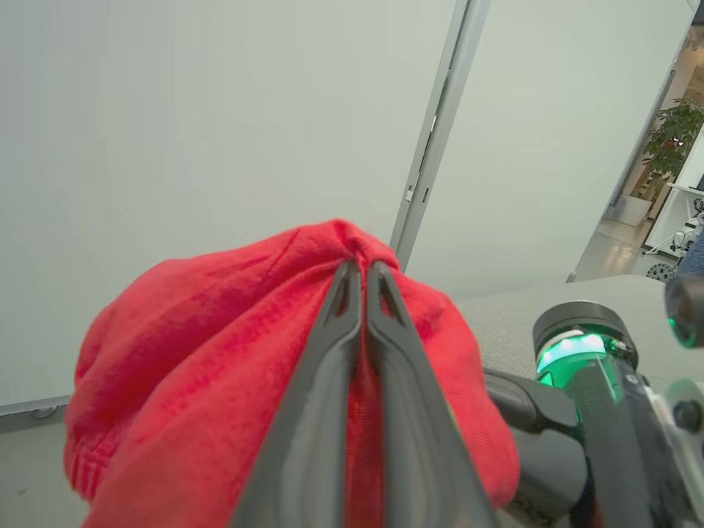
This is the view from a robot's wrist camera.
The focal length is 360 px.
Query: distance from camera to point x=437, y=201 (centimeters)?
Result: Looks like 82.9 centimeters.
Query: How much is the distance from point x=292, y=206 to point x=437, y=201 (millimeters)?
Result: Around 361 millimeters.
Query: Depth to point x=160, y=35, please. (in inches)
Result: Maybe 16.5 inches.
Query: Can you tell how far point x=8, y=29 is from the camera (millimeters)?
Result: Maybe 346 millimeters.
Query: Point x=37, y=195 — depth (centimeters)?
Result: Depth: 43.3 centimeters.
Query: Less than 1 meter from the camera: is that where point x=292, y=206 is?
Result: yes
